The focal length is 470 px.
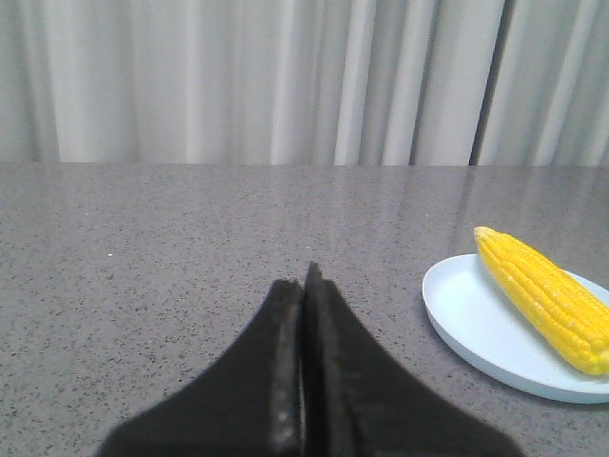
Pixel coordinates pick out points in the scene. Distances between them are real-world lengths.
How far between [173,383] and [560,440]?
0.827 ft

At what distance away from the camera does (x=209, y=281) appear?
1.417 feet

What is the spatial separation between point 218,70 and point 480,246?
1.488ft

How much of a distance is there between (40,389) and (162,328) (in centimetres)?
8.9

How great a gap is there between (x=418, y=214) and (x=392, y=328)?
253 millimetres

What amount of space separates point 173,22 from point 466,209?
1.581 feet

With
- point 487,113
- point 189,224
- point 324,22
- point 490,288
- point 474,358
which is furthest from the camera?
point 487,113

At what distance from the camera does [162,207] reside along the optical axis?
0.577m

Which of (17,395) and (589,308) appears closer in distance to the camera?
(17,395)

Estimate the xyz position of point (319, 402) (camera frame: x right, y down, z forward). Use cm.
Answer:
(0.2, 3.3, 8.1)

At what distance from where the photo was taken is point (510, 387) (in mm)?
336

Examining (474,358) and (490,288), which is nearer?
(474,358)

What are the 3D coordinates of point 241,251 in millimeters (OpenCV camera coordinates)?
(-67, 46, 486)

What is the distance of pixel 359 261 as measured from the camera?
484mm

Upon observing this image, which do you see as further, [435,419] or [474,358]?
[474,358]

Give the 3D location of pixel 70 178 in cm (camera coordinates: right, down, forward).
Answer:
(-32.0, -3.9, 64.2)

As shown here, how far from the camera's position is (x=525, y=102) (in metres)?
0.816

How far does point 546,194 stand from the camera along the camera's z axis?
0.712 meters

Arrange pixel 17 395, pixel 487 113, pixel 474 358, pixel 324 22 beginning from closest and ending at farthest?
pixel 17 395 < pixel 474 358 < pixel 324 22 < pixel 487 113

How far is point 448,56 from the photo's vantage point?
0.755 metres

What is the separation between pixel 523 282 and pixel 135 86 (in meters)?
0.579

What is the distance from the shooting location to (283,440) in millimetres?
57

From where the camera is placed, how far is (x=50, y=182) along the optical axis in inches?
24.52
